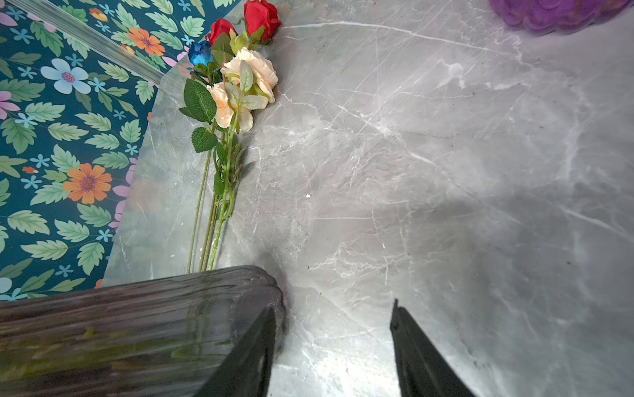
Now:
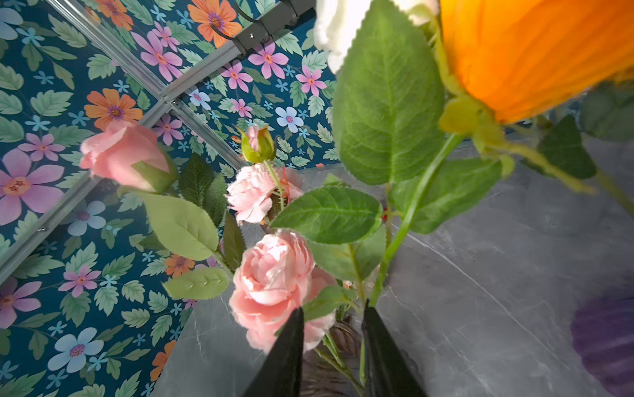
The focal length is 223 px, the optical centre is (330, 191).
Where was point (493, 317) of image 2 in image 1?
[395, 50]
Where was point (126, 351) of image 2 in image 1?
[51, 286]
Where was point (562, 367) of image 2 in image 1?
[479, 52]
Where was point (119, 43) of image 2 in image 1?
out of view
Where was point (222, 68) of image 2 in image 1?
out of view
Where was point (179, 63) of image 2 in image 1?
out of view
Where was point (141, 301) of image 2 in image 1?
[47, 234]
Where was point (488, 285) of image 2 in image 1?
[391, 18]
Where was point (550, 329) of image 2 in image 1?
[466, 18]
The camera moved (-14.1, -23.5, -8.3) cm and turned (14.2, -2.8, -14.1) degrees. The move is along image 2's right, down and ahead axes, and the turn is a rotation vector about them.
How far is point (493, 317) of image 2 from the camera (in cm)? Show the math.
Match in image 1: (395, 50)
Lens distortion: small, but non-square pixels can throw off triangulation
Depth ≈ 33.6 cm
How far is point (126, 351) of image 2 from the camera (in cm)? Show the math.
Match in image 1: (51, 286)
Lens distortion: small, but non-square pixels can throw off triangulation
Depth ≈ 61.4 cm
